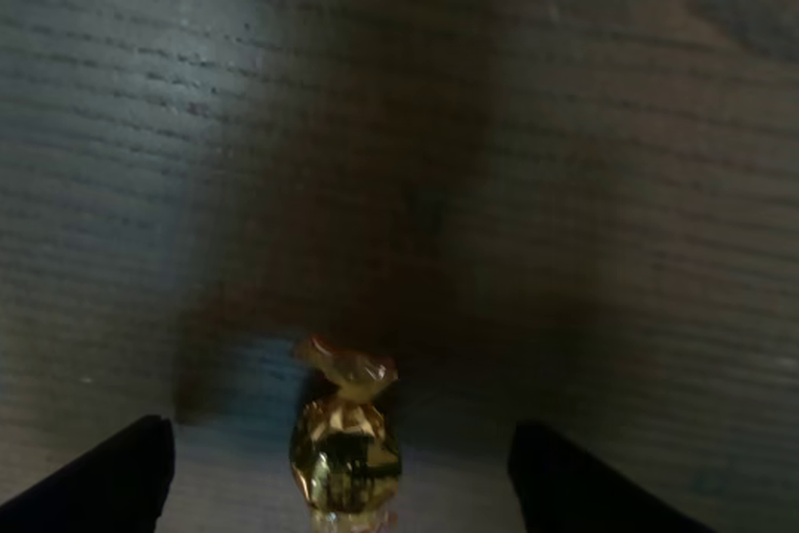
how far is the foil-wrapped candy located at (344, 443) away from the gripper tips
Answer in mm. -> 8 millimeters
